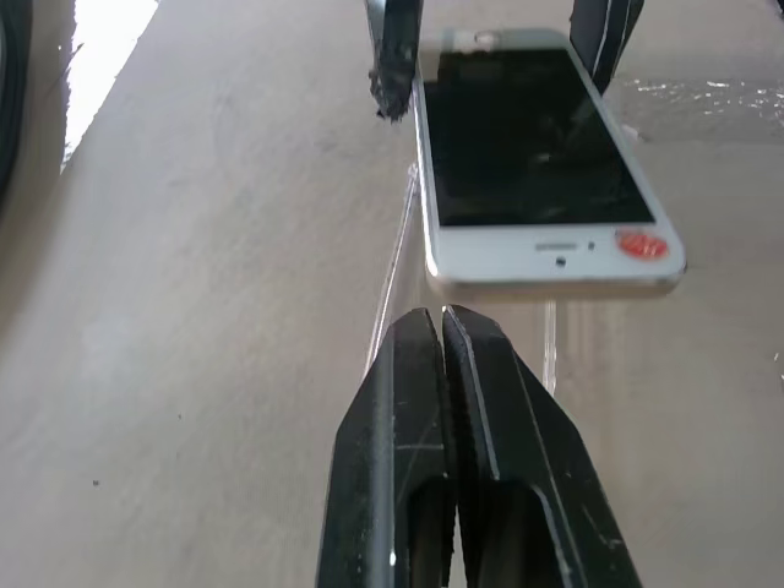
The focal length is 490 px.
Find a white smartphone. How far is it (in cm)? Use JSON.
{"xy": [576, 221], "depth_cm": 12.2}
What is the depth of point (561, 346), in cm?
16.0
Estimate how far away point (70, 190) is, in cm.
21.5
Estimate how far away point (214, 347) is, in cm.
17.3
